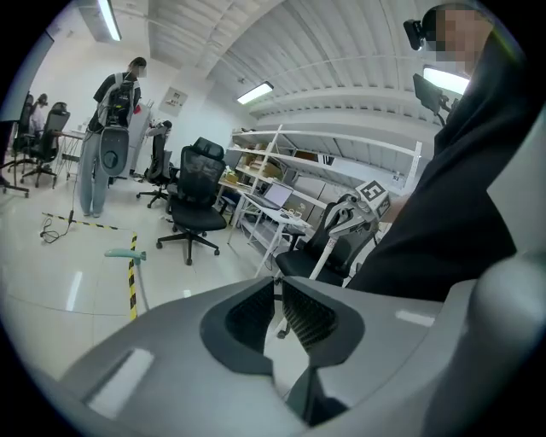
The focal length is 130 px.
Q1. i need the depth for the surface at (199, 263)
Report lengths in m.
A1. 1.141 m

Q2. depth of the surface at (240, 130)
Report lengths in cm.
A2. 287.2 cm

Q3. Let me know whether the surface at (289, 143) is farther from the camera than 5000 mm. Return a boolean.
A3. false

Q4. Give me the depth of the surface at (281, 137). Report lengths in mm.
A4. 2171 mm

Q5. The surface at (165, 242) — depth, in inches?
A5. 44.0 in

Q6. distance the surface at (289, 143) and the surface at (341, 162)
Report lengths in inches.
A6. 88.2 in

